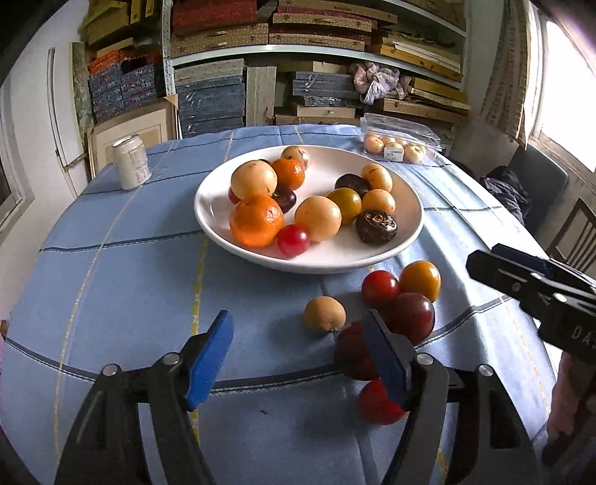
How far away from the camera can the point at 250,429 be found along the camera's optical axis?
11.0 cm

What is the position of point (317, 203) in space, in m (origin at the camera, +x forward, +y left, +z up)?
(0.201, -0.016, 0.045)

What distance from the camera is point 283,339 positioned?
0.516 feet

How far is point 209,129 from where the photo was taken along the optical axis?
1.110m

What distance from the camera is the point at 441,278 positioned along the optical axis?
0.648 ft

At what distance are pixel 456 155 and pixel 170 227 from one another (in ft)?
6.070

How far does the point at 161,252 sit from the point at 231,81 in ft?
3.958

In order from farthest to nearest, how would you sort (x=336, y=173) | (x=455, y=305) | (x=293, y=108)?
(x=293, y=108) → (x=336, y=173) → (x=455, y=305)

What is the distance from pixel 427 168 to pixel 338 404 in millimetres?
457

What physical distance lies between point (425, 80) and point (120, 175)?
5.157 ft

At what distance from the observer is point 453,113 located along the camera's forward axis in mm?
1054

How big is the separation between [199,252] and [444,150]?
5.887 feet

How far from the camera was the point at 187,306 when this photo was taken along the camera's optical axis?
17.1cm

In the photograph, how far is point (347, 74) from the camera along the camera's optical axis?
1.071 meters

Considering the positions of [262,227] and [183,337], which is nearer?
[183,337]

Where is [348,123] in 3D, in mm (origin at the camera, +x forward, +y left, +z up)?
(1195, -293, 782)

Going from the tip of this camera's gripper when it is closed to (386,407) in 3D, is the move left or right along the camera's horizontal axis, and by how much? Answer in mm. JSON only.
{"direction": "right", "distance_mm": 50}

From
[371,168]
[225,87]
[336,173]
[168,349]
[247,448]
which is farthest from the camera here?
[225,87]

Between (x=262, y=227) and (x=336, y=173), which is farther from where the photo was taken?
(x=336, y=173)

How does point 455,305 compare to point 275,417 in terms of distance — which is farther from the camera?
point 455,305

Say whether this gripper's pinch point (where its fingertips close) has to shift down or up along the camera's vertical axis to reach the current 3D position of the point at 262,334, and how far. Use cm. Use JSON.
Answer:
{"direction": "down", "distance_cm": 2.4}

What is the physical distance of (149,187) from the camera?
31.4 cm

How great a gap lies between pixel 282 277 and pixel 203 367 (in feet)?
0.412

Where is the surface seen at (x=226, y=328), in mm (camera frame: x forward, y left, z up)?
(106, 36, -37)

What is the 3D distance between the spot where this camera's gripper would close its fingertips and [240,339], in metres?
0.056

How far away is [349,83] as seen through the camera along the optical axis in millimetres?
1026

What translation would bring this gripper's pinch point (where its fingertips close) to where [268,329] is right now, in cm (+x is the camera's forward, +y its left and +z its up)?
(3.1, 2.2, -2.1)
